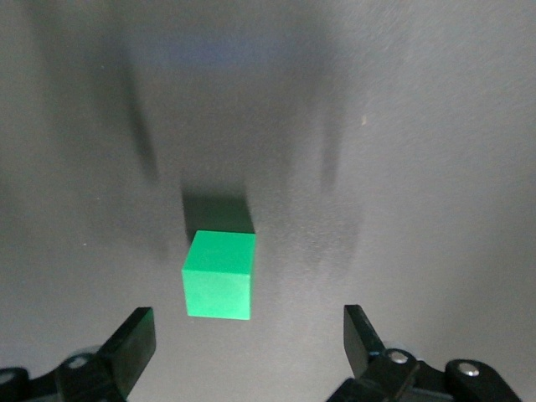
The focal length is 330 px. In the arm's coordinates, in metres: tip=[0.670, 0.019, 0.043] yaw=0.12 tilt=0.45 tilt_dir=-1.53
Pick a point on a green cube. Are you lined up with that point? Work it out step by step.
Green cube: at (219, 275)
Where the gripper would land: (252, 304)
Gap right in the picture ≈ -0.017 m
Gap up in the picture ≈ 0.021 m
Picture right, in the arm's axes = (cos(yaw), sin(yaw)) = (cos(0.12), sin(0.12)) = (0.993, 0.120)
Picture up, in the arm's axes = (-sin(yaw), cos(yaw)) = (-0.120, 0.993)
Move = gap right × picture right + gap up × picture up = -0.017 × (0.993, 0.120) + 0.021 × (-0.120, 0.993) = (-0.019, 0.019) m
New position = tip + move = (0.670, 0.019) + (-0.019, 0.019) = (0.651, 0.038) m
Length of the move = √((-0.019)² + 0.019²) = 0.027 m
Lined up (within 0.02 m)? 0.027 ≥ 0.02, so no
